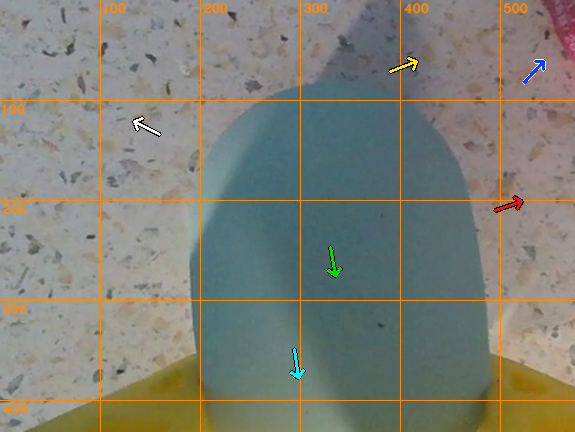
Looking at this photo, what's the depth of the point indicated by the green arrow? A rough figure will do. Maybe 3 in.
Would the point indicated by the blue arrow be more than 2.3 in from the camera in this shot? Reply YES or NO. YES
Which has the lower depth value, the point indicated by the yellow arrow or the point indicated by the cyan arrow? I'd say the point indicated by the cyan arrow.
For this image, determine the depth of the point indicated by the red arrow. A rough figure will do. The camera is 4 in from the point indicated by the red arrow.
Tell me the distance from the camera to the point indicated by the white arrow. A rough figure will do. Close to 4 in.
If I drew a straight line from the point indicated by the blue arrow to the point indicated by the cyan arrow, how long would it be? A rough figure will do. The distance is about 3 in.
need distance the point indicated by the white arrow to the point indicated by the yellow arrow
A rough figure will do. Approximately 2 in.
